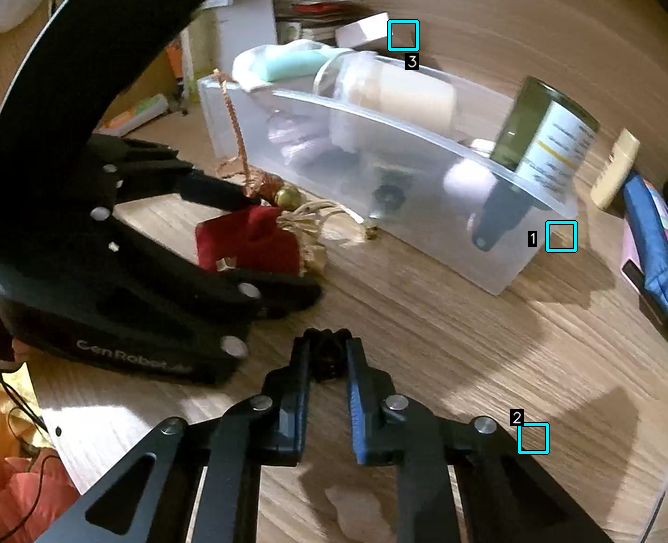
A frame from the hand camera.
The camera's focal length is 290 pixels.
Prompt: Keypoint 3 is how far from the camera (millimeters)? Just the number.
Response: 249

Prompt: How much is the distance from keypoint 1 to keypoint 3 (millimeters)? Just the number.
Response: 277

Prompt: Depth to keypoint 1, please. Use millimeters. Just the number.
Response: 189

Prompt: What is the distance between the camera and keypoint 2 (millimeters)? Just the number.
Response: 100

